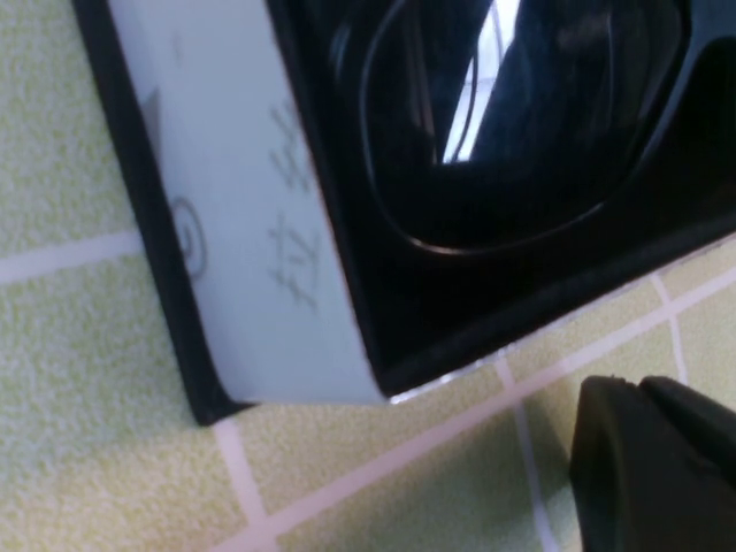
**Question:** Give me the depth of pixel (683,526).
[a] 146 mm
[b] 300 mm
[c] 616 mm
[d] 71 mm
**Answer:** [d]

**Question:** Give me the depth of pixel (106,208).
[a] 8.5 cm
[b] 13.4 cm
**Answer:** [a]

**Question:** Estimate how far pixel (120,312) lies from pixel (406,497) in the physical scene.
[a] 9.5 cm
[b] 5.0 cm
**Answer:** [b]

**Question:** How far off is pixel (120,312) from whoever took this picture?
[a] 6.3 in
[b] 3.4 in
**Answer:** [b]

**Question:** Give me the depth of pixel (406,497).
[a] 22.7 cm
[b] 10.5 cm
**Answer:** [b]

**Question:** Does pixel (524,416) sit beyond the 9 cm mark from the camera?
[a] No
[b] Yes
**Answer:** [b]

